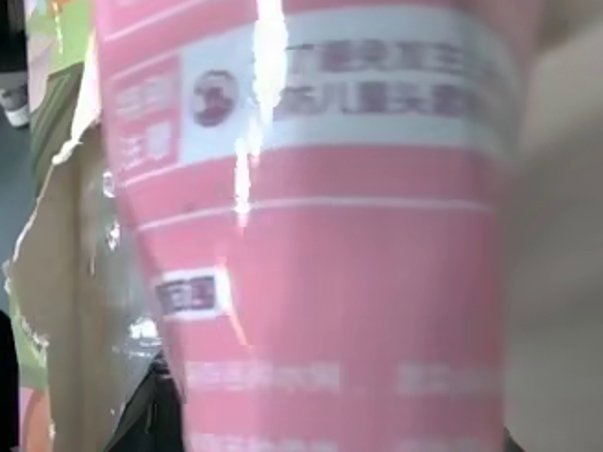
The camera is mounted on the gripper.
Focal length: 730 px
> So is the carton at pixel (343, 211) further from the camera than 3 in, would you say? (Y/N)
N
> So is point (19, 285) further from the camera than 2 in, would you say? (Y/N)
Y
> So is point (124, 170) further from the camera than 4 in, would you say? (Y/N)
N
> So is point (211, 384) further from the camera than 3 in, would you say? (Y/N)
N
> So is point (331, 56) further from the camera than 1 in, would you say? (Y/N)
Y
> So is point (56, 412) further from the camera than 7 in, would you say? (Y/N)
N
